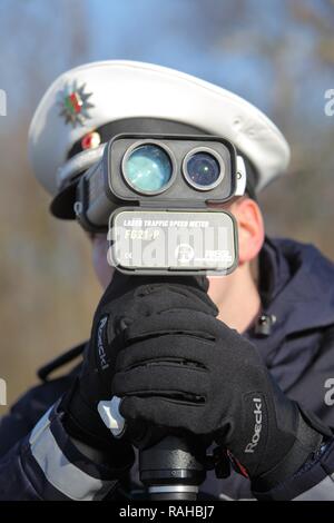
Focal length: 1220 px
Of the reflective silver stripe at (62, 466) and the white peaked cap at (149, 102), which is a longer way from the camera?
white peaked cap
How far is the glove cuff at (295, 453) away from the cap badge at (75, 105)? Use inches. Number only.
23.3
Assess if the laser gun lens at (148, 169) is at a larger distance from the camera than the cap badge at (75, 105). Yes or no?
no
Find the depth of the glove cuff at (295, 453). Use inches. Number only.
45.7
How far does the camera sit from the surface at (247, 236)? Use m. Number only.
1.534
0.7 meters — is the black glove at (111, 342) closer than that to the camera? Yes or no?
no
